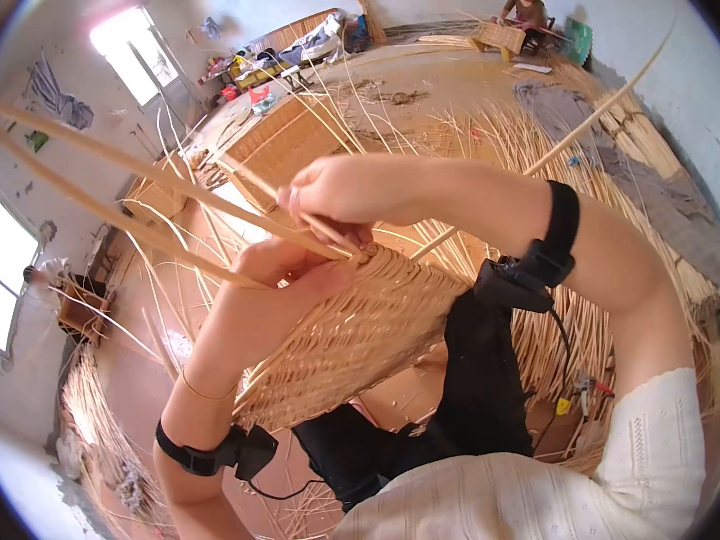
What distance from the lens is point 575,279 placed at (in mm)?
151

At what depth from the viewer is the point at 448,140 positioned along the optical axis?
1.46 metres

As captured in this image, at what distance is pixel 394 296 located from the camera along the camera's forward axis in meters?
0.29

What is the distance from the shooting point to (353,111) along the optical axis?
198.8 cm

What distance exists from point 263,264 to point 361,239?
0.266 feet

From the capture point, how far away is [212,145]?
2727 mm

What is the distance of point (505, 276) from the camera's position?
198mm

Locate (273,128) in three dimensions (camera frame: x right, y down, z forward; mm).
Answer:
(-596, -961, 1643)

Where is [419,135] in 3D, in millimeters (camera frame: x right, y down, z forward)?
(374, -843, 1553)

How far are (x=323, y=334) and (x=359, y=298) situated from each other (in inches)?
1.90

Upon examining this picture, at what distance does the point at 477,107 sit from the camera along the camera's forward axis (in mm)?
1590

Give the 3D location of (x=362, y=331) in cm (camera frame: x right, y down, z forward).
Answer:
(0.2, 6.9, 30.3)

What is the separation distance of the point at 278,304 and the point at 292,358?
4.18 inches

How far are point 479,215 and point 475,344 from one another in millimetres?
341

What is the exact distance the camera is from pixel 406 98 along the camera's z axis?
1860 mm

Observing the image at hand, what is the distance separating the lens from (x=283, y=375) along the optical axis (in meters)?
0.25
